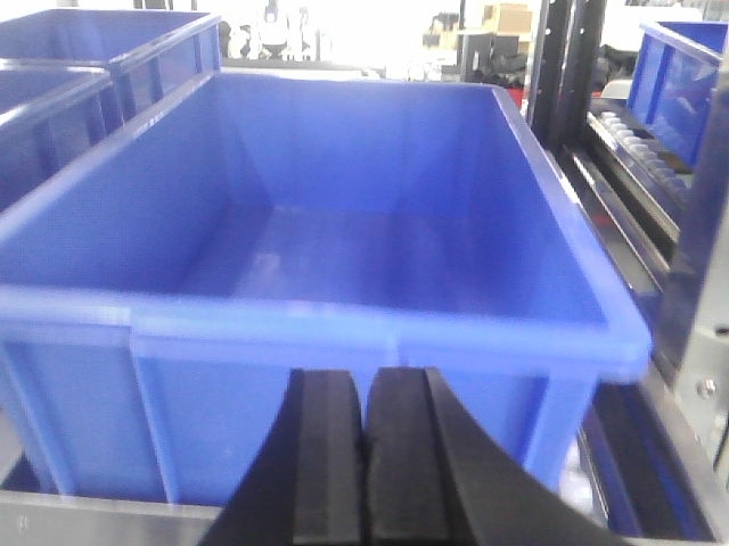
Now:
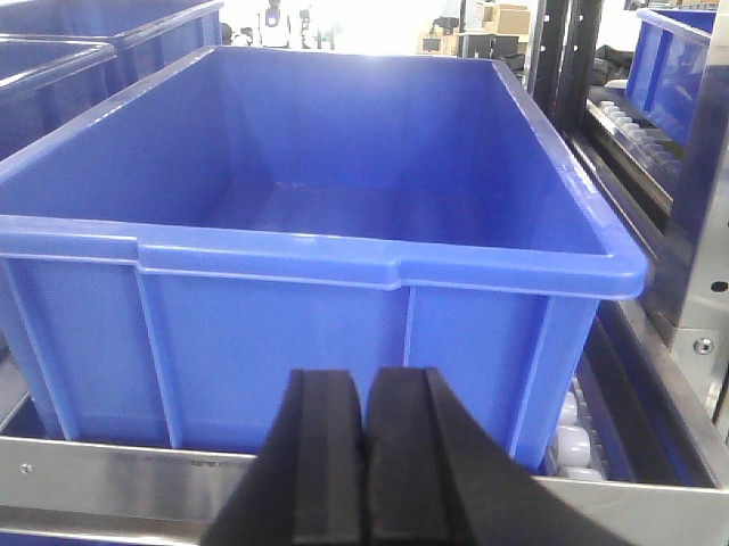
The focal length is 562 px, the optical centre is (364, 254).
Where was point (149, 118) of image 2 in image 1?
[146, 157]
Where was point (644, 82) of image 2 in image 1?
[646, 94]
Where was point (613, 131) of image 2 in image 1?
[613, 146]
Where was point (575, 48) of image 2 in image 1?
[576, 61]
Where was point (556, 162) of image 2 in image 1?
[556, 210]
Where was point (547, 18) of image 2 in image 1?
[548, 31]
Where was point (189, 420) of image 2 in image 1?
[186, 478]
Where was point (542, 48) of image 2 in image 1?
[543, 61]
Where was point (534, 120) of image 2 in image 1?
[534, 159]
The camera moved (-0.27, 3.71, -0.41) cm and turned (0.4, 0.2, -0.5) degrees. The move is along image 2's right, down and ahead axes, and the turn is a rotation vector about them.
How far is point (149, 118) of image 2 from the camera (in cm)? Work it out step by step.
In image 1: (146, 157)
Lens distortion: small
Without the rotation = (146, 157) rotated by (-0.4, -0.2, 0.5) degrees = (145, 159)
Disparity in y = 159 - 118 = 41 px
Pixels from centre = 159 - 254 = -95 px
Depth = (focal length * move down - pixels from centre * move ahead) / disparity = (562 * 3.71 - (-95) * (-0.41)) / 41 = (2085.02 - 38.95) / 41 = 2046.07 / 41 = 49.9 cm
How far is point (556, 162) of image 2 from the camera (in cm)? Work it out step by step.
In image 1: (556, 210)
Lens distortion: small
Without the rotation = (556, 210) rotated by (-0.4, -0.2, 0.5) degrees = (554, 216)
Disparity in y = 216 - 162 = 54 px
Pixels from centre = 216 - 254 = -38 px
Depth = (focal length * move down - pixels from centre * move ahead) / disparity = (562 * 3.71 - (-38) * (-0.41)) / 54 = (2085.02 - 15.58) / 54 = 2069.44 / 54 = 38.3 cm
